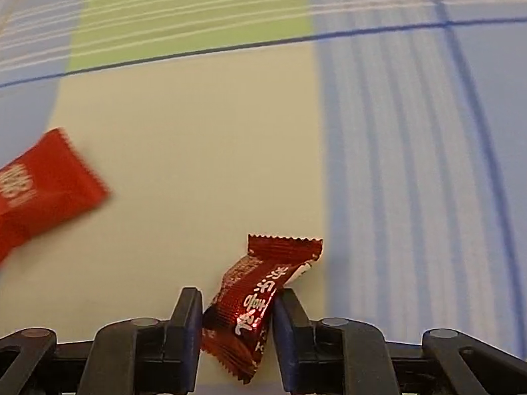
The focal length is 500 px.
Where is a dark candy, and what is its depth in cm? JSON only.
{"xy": [255, 307], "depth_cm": 13.9}
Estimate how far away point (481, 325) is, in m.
0.156
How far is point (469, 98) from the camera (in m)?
0.211
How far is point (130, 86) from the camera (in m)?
0.261
